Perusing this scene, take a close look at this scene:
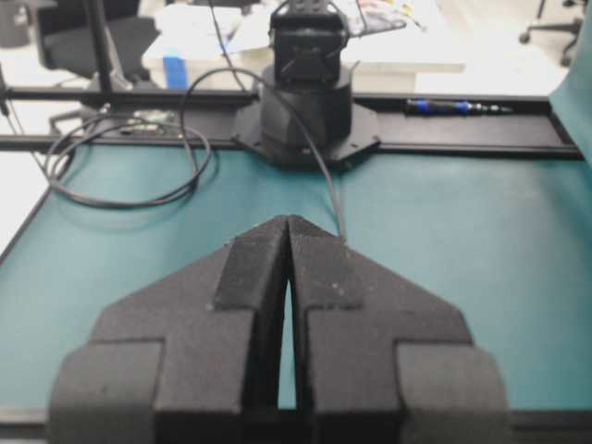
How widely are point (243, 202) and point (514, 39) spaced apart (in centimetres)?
309.4

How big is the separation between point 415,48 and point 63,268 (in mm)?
822

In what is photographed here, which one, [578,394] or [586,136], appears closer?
[578,394]

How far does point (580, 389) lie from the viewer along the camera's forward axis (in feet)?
1.383

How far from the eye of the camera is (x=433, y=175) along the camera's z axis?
65.5 cm

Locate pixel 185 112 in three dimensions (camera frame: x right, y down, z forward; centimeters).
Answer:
(-14.2, -15.7, 79.7)

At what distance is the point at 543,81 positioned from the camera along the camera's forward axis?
2.752 metres

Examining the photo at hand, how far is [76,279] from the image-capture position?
513 millimetres

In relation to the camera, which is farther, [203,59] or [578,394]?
[203,59]

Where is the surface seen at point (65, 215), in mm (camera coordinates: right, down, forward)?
(-223, -14, 588)

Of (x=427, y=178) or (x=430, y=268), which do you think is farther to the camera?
(x=427, y=178)

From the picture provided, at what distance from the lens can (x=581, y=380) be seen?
428 mm

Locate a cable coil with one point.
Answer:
(120, 166)

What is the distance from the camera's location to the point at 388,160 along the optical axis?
0.679 m

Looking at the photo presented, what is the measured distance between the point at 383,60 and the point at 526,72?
2073 millimetres

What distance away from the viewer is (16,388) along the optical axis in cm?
41.9

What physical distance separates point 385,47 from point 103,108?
0.546 metres

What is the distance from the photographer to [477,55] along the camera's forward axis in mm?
3024
